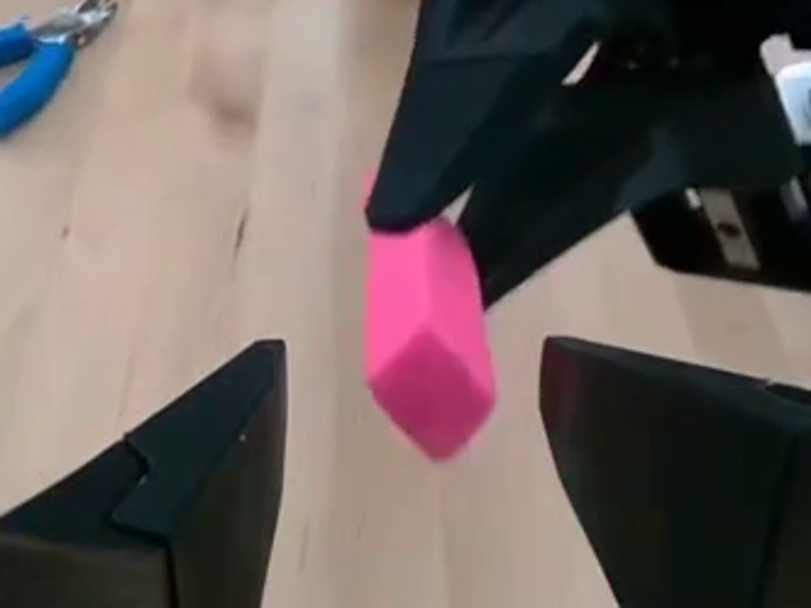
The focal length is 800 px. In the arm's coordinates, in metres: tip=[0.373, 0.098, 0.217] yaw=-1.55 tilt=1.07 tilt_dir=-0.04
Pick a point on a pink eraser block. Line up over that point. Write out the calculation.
Pink eraser block: at (426, 345)
Spot straight below the gripper: (422, 382)
Gap right in the picture ≈ 0.000 m
Gap up in the picture ≈ 0.005 m
Picture right, in the arm's axes = (cos(yaw), sin(yaw)) = (cos(-1.55), sin(-1.55)) = (0.021, -1.000)
Picture up, in the arm's axes = (-sin(yaw), cos(yaw)) = (1.000, 0.021)
Move = gap right × picture right + gap up × picture up = 0.000 × (0.021, -1.000) + 0.005 × (1.000, 0.021) = (0.005, 0.000) m
New position = tip + move = (0.373, 0.098) + (0.005, 0.000) = (0.378, 0.098) m
Distance to move = √(0.005² + 0.000²) = 0.005 m
Lined up already (within 0.02 m)? 0.005 < 0.02, so yes
